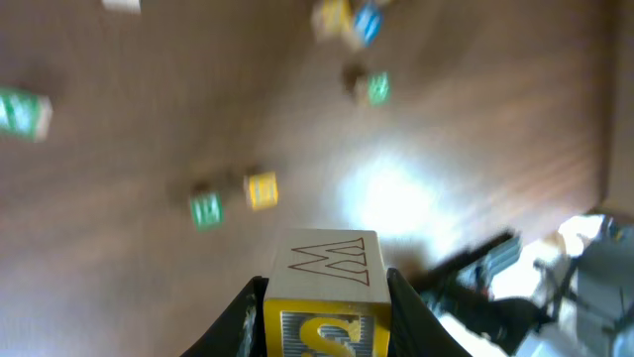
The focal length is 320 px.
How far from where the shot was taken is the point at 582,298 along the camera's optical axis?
2.154m

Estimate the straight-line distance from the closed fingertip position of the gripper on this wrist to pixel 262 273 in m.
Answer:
0.346

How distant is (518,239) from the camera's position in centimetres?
61.4

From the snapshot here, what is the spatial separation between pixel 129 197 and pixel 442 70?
455mm

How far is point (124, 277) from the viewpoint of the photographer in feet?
1.151

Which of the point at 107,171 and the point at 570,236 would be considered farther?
the point at 570,236

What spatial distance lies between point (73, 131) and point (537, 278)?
292.7cm

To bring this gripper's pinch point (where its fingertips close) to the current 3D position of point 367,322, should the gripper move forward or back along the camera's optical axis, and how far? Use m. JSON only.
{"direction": "back", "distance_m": 0.019}

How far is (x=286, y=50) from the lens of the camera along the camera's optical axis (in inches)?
15.02

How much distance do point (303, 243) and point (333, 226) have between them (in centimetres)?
36.3

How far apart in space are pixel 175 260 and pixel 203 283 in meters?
0.046

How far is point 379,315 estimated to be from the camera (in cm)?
7.6

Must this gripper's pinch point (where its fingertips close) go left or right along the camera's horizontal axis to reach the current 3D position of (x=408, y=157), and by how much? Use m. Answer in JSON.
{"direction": "right", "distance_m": 0.139}

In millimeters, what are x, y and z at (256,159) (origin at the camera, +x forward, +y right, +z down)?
(390, -75, -24)

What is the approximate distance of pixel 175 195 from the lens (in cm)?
35.8

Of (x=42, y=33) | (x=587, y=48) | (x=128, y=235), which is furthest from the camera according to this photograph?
(x=587, y=48)

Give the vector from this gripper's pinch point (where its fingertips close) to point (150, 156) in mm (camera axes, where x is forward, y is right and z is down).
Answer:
(245, -177, -58)

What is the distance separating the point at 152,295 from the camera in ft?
1.204

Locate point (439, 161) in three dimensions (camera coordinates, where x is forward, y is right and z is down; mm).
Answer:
(519, 196, -29)

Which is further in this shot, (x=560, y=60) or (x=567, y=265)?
(x=567, y=265)

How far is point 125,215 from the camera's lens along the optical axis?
0.341 meters

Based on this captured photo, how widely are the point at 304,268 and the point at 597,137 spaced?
898 millimetres

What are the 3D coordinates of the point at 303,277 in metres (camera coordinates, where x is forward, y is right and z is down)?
(0.083, -0.004, 0.025)

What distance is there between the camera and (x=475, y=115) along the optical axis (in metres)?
0.535

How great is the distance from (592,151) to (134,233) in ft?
2.972

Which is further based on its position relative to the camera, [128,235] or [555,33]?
[555,33]

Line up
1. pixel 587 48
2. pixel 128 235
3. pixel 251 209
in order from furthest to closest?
pixel 587 48
pixel 251 209
pixel 128 235
